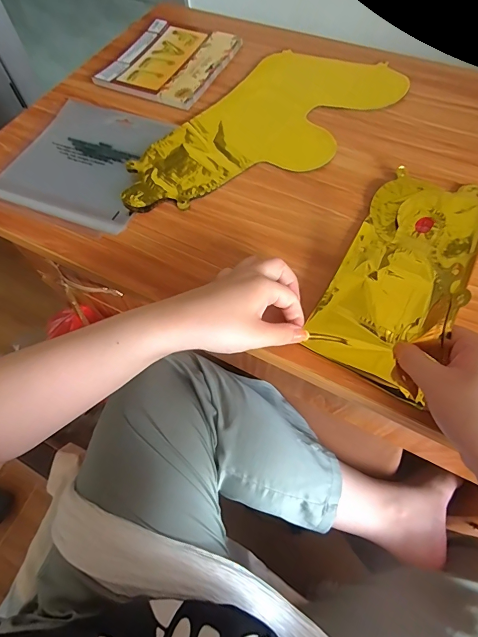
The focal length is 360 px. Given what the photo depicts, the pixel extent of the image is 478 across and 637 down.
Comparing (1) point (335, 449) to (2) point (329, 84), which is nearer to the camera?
(2) point (329, 84)

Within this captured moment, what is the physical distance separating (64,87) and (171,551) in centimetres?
64.7

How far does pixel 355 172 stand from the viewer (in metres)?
0.456

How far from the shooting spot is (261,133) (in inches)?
19.27

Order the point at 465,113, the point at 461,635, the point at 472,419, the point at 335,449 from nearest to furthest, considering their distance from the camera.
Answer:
the point at 472,419 → the point at 461,635 → the point at 465,113 → the point at 335,449

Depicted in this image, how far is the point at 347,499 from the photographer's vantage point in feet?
1.700

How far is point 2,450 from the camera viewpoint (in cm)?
32.5

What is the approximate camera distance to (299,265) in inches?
15.55

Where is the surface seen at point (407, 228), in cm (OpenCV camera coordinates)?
(15.6, -8.4, 33.7)

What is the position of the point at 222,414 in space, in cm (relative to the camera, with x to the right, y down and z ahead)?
(-2.2, 12.8, 48.3)

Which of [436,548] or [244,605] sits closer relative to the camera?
[244,605]

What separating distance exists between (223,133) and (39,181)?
0.806 ft

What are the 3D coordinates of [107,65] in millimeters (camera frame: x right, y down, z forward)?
(-207, -397, 571)

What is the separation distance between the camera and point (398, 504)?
0.522 metres

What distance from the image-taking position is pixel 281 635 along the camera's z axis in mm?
410

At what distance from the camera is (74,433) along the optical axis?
0.643 metres

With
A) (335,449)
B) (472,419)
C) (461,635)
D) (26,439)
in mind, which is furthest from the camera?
(335,449)

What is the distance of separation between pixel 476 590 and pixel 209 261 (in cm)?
49.8

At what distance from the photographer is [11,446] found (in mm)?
328

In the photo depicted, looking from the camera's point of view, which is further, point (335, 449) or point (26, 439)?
point (335, 449)

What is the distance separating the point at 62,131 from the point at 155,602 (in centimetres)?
58.9

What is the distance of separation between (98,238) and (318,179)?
278 millimetres

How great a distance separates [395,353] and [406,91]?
41.8 centimetres
